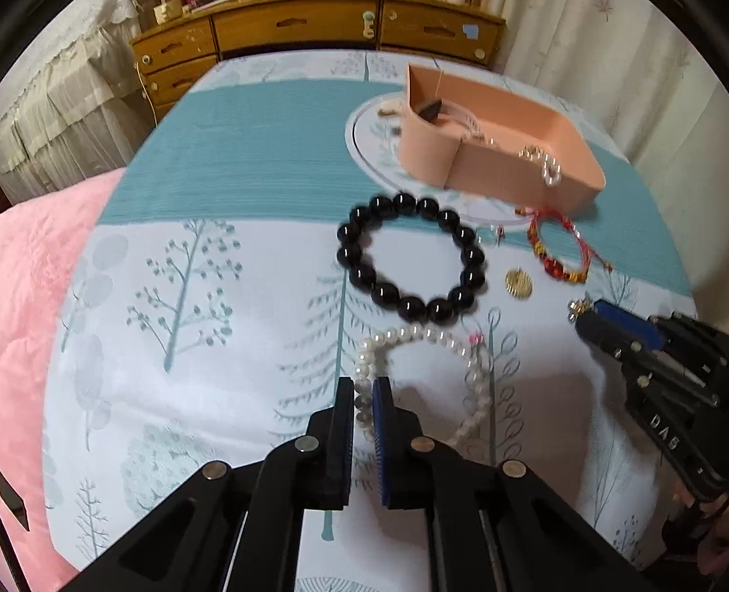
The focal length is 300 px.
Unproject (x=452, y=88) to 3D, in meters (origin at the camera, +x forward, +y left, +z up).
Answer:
(0.230, -0.087, 0.205)

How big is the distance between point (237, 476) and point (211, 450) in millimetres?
83

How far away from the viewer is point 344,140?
22.4 cm

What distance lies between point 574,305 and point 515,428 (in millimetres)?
96

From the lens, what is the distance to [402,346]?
153 mm

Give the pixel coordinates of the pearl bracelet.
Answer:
(456, 342)

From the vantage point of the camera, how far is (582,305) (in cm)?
16.5

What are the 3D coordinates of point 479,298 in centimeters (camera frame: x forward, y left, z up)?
(16.8, -6.8, -0.1)

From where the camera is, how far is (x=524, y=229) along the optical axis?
0.195 meters

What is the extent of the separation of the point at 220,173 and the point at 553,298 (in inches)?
10.45

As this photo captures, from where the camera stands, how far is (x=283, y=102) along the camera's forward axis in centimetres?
25.3

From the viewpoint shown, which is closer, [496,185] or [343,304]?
[343,304]

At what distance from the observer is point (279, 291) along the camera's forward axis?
16.3 centimetres

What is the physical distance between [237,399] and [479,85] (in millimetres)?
326

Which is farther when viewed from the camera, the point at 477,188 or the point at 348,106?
the point at 348,106

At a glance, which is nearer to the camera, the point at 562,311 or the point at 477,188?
the point at 562,311

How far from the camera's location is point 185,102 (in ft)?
0.874

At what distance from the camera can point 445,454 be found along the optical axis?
0.069 meters
